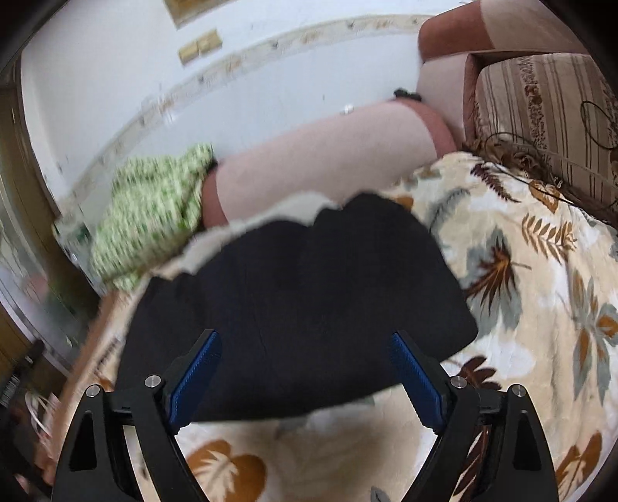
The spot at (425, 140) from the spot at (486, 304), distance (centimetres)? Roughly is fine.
around 52 centimetres
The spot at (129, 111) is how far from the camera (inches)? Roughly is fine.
around 24 inches
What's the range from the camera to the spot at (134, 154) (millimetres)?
around 720 millimetres
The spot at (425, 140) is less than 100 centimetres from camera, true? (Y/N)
Y
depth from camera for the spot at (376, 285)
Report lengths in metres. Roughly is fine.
around 0.20 metres
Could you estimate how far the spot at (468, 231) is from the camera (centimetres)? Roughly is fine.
around 30 centimetres
